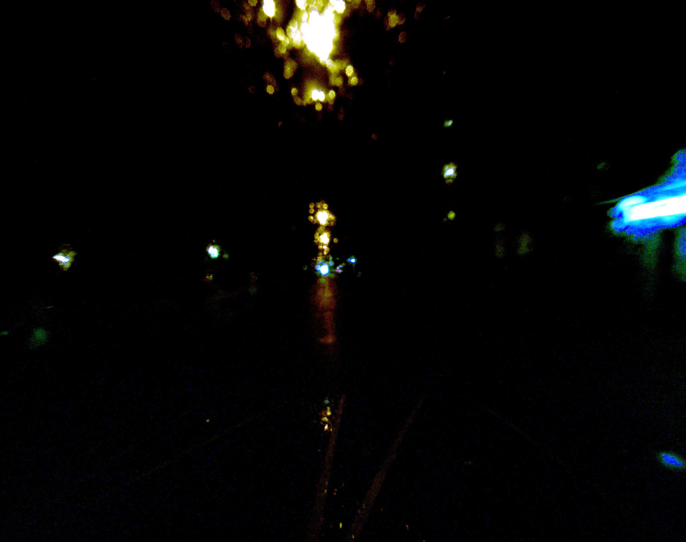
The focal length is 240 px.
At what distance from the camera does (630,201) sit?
5.56 m

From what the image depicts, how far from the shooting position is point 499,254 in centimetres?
1171

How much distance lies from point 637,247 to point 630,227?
520 millimetres

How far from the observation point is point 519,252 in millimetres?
10490

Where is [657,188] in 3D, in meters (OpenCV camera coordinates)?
(6.32, -1.73, 4.86)

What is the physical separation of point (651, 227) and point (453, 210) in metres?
9.74

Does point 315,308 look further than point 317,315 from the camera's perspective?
Yes

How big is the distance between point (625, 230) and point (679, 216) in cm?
137

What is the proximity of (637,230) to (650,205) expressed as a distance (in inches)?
24.9

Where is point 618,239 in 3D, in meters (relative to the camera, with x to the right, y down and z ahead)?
(7.38, -0.93, 6.49)

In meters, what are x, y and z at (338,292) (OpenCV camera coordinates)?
(-0.42, 1.29, 16.71)

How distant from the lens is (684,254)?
19.2 ft

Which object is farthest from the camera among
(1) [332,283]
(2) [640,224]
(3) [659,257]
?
(1) [332,283]

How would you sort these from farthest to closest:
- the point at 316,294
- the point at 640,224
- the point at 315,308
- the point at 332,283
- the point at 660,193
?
the point at 332,283
the point at 316,294
the point at 315,308
the point at 640,224
the point at 660,193

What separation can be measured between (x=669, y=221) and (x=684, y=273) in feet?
8.74

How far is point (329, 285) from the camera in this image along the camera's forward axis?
2335 centimetres

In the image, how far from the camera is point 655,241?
608 centimetres

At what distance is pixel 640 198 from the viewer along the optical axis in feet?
17.2

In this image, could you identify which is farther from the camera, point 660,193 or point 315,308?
point 315,308

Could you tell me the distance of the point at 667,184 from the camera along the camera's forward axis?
4685mm

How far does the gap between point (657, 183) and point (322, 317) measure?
942 centimetres

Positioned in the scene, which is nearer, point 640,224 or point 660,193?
point 660,193

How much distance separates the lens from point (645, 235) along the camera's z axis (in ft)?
19.6
